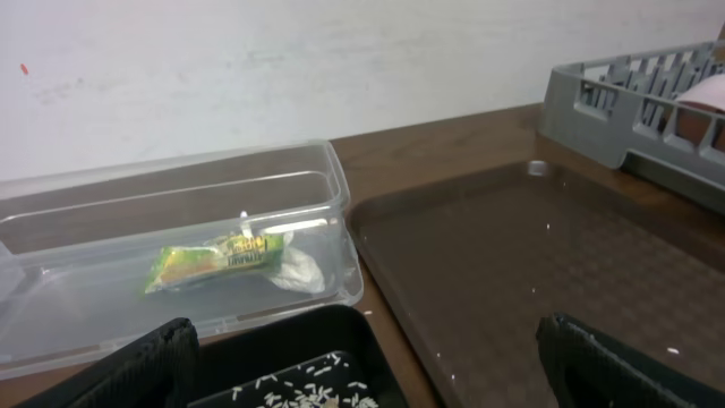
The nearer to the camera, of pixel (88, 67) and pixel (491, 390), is pixel (491, 390).
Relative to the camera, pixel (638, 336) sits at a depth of 0.270 meters.
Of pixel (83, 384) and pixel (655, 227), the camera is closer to pixel (83, 384).
